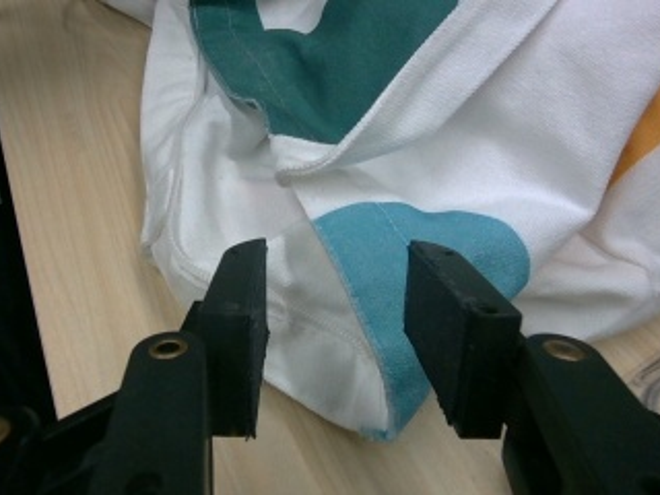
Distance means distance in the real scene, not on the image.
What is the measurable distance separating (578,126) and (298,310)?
0.119 m

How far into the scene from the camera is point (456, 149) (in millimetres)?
170

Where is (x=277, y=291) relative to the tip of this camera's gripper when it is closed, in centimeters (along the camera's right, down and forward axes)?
(-2.1, 1.1, 5.9)

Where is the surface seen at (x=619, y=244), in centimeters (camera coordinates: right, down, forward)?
(11.5, -0.1, 18.7)

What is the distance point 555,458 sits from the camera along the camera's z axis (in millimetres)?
59

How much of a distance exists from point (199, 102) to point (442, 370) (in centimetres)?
19.2

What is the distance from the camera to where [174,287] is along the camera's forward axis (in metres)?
0.175

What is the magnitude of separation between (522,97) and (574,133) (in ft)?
0.070

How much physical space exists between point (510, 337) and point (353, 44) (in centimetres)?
16.8

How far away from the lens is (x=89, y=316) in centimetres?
18.3

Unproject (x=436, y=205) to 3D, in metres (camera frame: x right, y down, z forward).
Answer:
(0.037, -0.015, 0.162)

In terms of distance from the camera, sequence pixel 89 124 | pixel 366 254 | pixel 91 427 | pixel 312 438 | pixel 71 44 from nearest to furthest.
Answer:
pixel 91 427, pixel 366 254, pixel 312 438, pixel 89 124, pixel 71 44

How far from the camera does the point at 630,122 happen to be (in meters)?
0.158

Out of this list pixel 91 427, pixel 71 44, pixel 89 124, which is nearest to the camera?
pixel 91 427

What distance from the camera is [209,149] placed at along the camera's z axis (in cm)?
20.1

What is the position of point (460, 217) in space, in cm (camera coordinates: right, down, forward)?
(4.4, -1.0, 15.4)

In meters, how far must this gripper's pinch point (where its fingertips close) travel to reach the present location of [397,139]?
0.063

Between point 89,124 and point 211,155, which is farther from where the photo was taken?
point 89,124

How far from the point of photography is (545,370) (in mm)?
66

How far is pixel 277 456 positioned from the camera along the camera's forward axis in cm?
15.8

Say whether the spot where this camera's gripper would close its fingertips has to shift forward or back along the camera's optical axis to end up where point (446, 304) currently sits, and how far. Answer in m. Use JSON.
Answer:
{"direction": "back", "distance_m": 0.030}

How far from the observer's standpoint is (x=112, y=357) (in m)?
0.174

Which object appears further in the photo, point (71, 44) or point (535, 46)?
point (71, 44)

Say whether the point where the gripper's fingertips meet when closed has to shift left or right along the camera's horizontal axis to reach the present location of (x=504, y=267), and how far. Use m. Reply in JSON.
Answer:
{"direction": "right", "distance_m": 0.055}

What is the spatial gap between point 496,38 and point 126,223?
0.175 meters

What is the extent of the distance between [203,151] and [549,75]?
0.139 m
